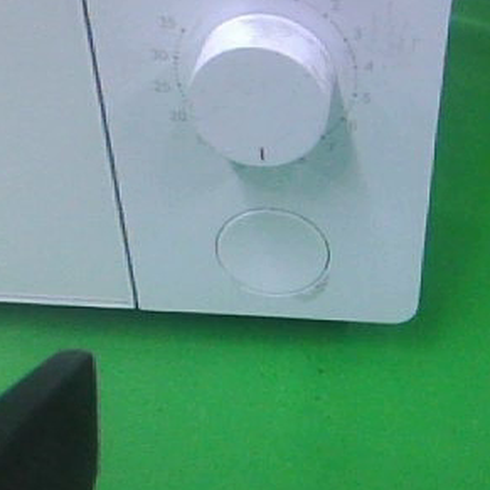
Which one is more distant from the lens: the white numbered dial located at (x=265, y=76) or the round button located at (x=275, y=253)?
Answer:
the round button
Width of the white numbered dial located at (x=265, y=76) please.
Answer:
3.5 cm
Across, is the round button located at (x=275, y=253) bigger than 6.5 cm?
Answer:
no
